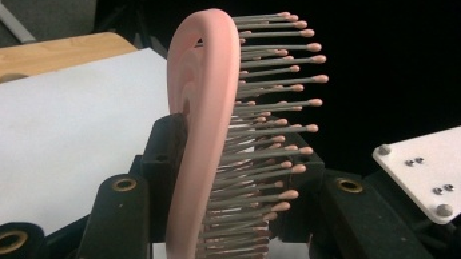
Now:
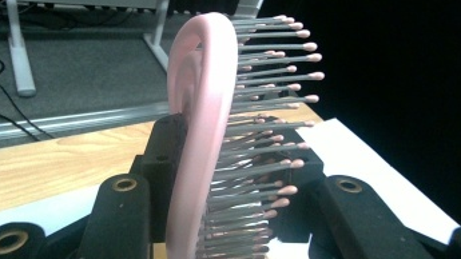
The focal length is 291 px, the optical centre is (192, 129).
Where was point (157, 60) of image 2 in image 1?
[0, 22]
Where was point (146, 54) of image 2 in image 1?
out of view
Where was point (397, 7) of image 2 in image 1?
out of view
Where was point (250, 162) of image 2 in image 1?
moved
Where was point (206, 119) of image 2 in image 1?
moved
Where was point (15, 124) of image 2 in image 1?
out of view
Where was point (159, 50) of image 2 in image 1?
[2, 9]
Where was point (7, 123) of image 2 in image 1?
out of view
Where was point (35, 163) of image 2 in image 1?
out of view
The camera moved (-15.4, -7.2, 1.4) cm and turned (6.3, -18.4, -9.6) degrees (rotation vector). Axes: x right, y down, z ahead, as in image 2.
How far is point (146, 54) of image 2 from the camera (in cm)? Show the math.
Same point in image 1: out of view, so can't triangulate
Depth by eye: about 172.5 cm
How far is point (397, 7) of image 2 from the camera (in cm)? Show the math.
Same point in image 1: out of view, so can't triangulate
Depth by eye: about 89.3 cm
